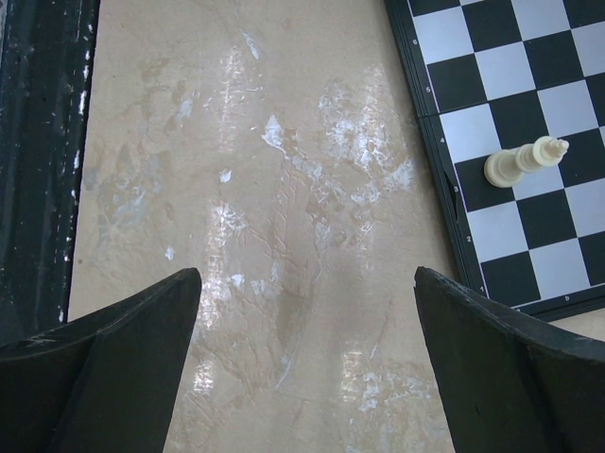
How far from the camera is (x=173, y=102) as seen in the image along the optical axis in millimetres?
278

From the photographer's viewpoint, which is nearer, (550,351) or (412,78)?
(550,351)

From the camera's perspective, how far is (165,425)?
11.6 cm

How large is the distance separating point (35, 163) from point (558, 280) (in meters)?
0.383

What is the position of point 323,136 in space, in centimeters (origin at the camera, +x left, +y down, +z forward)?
(-1.0, -7.2, 27.7)

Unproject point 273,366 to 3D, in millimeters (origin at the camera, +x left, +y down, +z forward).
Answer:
(26, 98, 270)

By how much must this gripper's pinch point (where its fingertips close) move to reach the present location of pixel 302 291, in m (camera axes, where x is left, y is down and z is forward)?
(0.004, 0.025, 0.123)

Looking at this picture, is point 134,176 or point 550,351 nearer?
point 550,351

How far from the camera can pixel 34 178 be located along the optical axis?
271 mm

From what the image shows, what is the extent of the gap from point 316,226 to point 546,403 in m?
0.215

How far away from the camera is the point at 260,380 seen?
0.270 metres

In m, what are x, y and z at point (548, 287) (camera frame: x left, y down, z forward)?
(-0.164, 0.038, 0.253)

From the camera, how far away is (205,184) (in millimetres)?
275

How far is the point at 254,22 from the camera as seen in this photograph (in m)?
0.280

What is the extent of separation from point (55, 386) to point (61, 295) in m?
0.245

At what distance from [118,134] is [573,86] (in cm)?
33.0

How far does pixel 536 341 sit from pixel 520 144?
0.222 metres

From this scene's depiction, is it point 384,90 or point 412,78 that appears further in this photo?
point 384,90

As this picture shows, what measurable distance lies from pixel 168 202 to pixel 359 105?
16.0 centimetres

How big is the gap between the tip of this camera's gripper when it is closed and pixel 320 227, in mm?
127

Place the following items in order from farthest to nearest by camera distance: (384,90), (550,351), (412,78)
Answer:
1. (384,90)
2. (412,78)
3. (550,351)

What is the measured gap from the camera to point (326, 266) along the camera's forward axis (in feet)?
0.897

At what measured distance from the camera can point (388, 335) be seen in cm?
27.1

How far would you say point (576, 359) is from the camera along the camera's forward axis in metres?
0.062

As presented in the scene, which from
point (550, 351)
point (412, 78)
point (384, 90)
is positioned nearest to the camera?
point (550, 351)

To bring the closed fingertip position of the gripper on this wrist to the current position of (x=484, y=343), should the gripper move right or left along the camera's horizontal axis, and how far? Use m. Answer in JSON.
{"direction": "right", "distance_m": 0.044}

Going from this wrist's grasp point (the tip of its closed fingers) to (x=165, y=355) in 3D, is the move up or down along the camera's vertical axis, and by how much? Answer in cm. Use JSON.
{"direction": "down", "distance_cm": 2.0}
